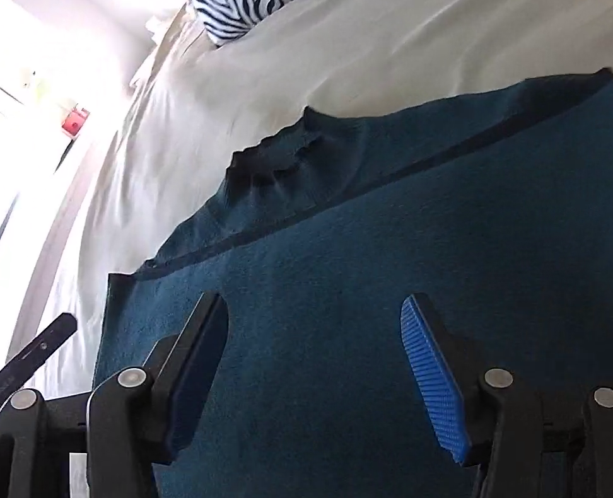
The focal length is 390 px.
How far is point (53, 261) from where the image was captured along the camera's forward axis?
1.335 meters

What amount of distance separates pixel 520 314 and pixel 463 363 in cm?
7.6

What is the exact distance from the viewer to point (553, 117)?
165 mm

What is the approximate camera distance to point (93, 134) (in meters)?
1.599

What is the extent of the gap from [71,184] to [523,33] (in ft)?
5.571

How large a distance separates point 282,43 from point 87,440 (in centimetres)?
49.9

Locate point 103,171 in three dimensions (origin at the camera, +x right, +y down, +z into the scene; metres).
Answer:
(-0.441, -0.157, 0.761)

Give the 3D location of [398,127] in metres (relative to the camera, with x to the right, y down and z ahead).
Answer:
(0.058, -0.077, 0.237)

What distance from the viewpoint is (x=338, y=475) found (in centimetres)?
16.2

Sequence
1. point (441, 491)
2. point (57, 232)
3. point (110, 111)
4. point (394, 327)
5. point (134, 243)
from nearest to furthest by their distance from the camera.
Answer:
point (441, 491)
point (394, 327)
point (134, 243)
point (57, 232)
point (110, 111)

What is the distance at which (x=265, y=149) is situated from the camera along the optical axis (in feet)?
1.054

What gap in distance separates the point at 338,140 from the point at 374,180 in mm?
54

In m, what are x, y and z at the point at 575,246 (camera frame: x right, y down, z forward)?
(0.111, 0.002, 0.136)

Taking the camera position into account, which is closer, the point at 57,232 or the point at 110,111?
the point at 57,232

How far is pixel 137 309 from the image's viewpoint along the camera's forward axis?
354 millimetres

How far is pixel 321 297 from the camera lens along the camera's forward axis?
216 mm

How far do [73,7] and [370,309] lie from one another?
2.379 metres

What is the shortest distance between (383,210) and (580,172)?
0.354ft

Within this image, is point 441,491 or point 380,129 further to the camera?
point 380,129

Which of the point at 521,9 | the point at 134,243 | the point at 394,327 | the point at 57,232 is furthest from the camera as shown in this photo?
the point at 57,232

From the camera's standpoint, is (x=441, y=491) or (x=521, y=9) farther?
(x=521, y=9)

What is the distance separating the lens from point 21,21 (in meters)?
1.422

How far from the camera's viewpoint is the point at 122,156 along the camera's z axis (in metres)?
0.690
